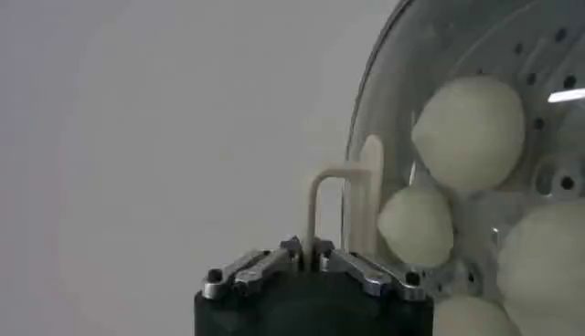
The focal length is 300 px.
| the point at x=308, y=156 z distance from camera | 20.0 inches |
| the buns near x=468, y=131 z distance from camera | 7.6 inches |
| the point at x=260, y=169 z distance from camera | 19.9 inches |
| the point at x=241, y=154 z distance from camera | 19.6 inches |
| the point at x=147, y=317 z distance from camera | 20.5 inches |
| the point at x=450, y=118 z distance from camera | 7.8 inches |
